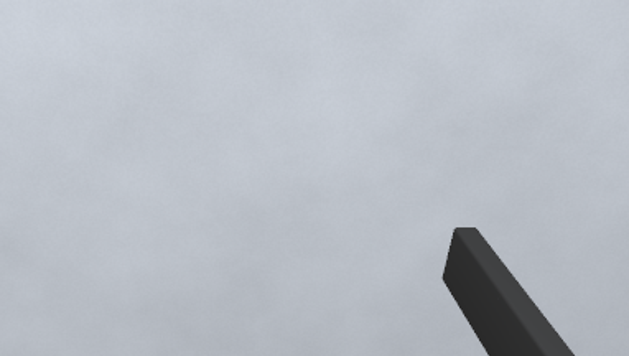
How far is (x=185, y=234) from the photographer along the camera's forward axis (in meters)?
0.19

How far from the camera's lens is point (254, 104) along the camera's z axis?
0.18m

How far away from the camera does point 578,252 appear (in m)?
0.22

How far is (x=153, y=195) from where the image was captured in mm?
185

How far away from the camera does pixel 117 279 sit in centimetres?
19.7

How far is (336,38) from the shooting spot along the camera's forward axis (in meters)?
0.17

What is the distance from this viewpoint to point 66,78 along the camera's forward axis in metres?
0.16
